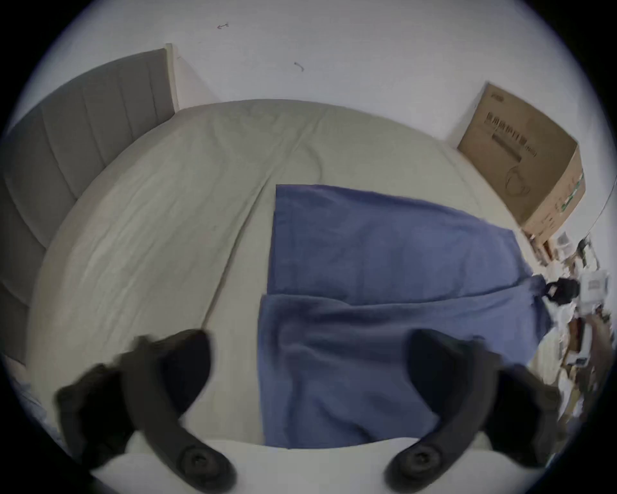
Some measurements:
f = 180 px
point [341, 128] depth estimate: 43.3 centimetres
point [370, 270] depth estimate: 19.0 centimetres
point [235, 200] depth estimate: 22.3 centimetres
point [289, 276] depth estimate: 17.5 centimetres
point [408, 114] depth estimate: 63.4 centimetres
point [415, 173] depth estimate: 34.4 centimetres
